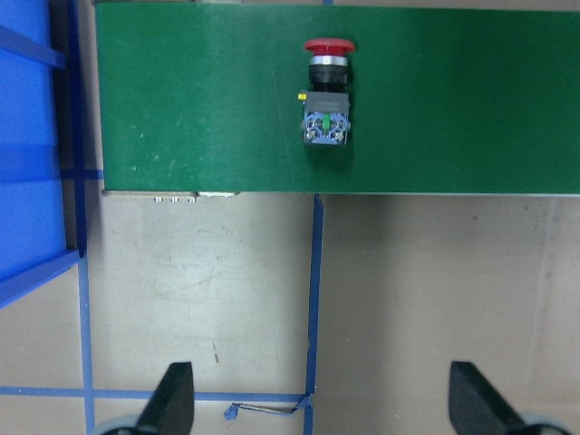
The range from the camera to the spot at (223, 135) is 34.6 centimetres.
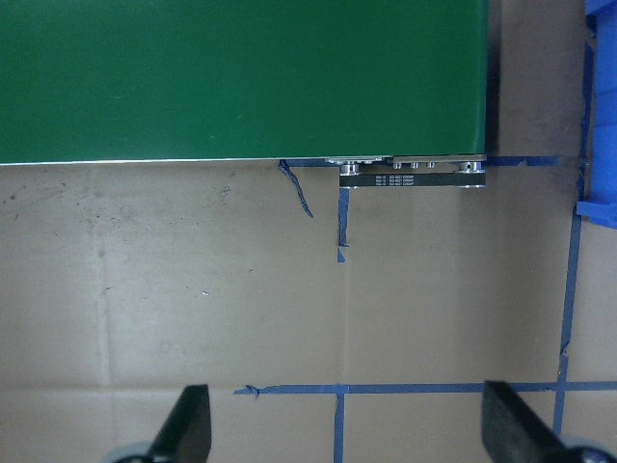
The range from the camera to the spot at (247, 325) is 46.7 centimetres.
